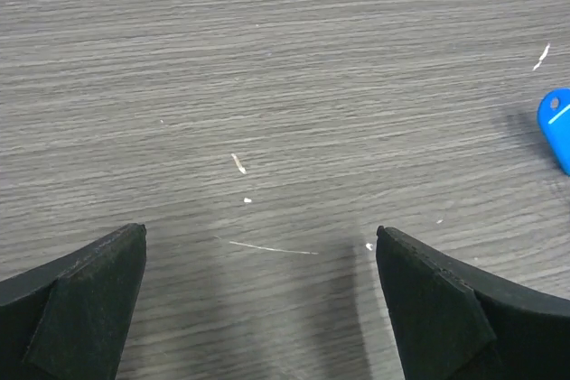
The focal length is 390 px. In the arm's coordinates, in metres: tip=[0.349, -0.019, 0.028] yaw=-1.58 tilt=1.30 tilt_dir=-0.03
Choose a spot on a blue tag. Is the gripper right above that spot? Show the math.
Blue tag: pixel (562, 115)
Where the gripper would land: (258, 247)
Offset right in the picture ≈ 0.140 m
Offset up in the picture ≈ 0.061 m
Picture right, in the arm's axes = (cos(yaw), sin(yaw)) = (cos(-1.58), sin(-1.58)) = (-0.009, -1.000)
Picture up, in the arm's axes = (-sin(yaw), cos(yaw)) = (1.000, -0.009)
Move = offset right × picture right + offset up × picture up = 0.140 × (-0.009, -1.000) + 0.061 × (1.000, -0.009) = (0.060, -0.141) m
Target = tip + move = (0.349, -0.019) + (0.060, -0.141) = (0.409, -0.160) m
Distance to move = √(0.060² + (-0.141)²) = 0.153 m
Lined up (within 0.02 m)? 0.153 ≥ 0.02, so no
